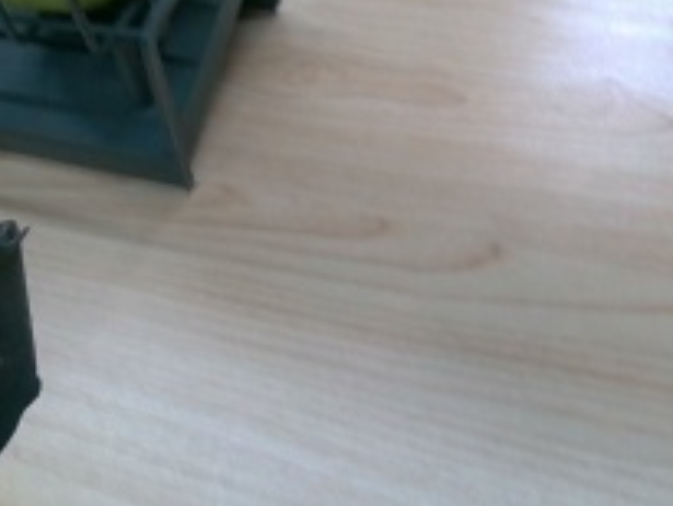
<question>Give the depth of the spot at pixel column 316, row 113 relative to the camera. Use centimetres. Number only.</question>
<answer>24.3</answer>
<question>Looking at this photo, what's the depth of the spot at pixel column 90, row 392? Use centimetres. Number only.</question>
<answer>19.1</answer>
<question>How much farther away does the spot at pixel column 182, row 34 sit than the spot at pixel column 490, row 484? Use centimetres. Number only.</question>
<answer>5.8</answer>
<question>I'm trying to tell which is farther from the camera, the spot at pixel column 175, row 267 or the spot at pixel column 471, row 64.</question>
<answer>spot at pixel column 471, row 64</answer>
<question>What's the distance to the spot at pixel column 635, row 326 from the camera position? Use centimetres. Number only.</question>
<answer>19.1</answer>
